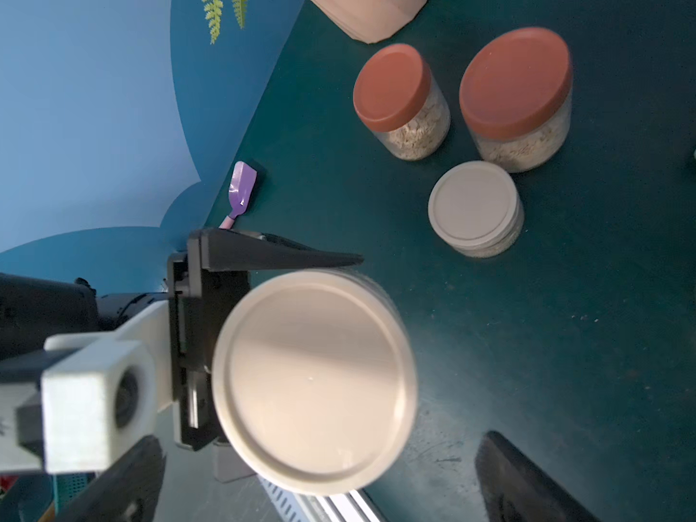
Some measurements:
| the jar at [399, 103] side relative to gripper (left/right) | right |
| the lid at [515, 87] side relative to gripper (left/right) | right |
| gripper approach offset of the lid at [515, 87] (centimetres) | 24 |
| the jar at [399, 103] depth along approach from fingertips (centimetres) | 30 |
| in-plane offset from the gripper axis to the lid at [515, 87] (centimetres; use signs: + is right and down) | 16, -9 |
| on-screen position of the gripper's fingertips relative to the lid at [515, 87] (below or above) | below |
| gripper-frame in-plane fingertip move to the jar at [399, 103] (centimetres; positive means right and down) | 9, -8 |
